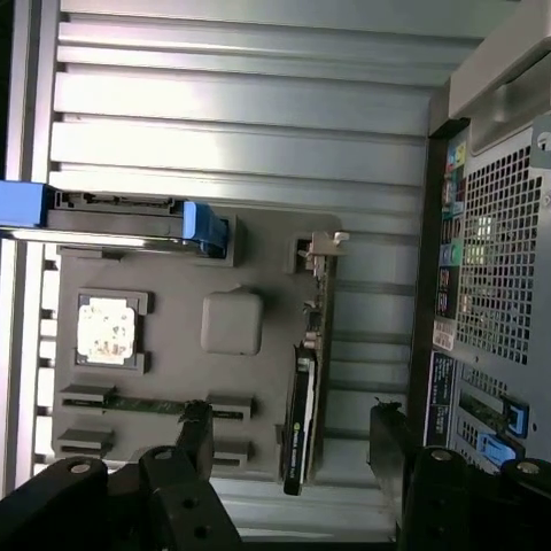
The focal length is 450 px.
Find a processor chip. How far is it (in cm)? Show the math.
Position in the image: (105, 330)
Edge pixels: (103, 363), (108, 299)
Size in pixels = sqrt((108 - 103)**2 + (363 - 299)**2) = 64 px
Actual size ~ 4.9 cm
Depth = focal length * actual size / size in pixels = 450 * 4.9 / 64 = 34.5 cm
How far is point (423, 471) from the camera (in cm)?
9.5
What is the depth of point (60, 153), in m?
0.363
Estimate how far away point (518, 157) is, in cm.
23.8
